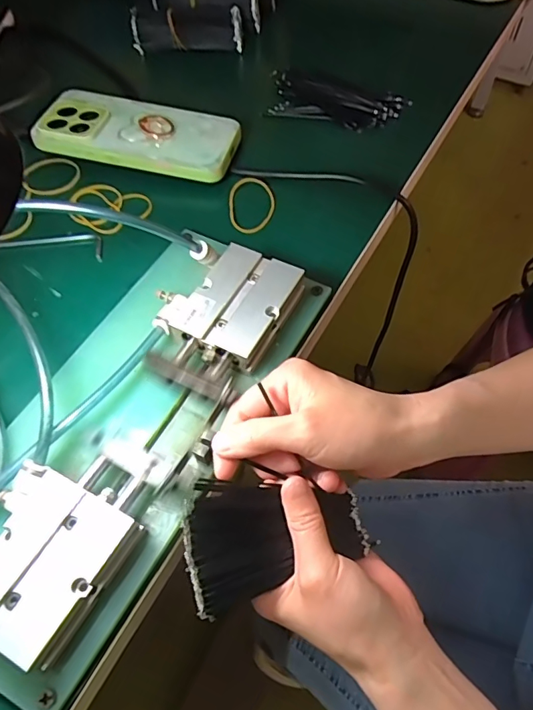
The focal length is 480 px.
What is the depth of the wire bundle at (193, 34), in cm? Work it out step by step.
Edges: (131, 31), (243, 27)
True size across the view ~ 10.8 cm
Size in the image = sqrt((243 - 131)**2 + (31 - 27)**2) = 112 px
Distance from the camera = focal length * true size / size in the image = 480 * 10.8 / 112 = 46.3 cm
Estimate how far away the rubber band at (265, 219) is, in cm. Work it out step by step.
Edges: (252, 176), (252, 235)
True size across the view ~ 4.6 cm
Size in the image = 235 - 176 = 59 px
Distance from the camera = focal length * true size / size in the image = 480 * 4.6 / 59 = 37.4 cm
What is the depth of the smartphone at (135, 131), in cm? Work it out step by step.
Edges: (40, 116), (235, 153)
True size across the view ~ 16.0 cm
Size in the image = sqrt((235 - 40)**2 + (153 - 116)**2) = 198 px
Distance from the camera = focal length * true size / size in the image = 480 * 16.0 / 198 = 38.8 cm
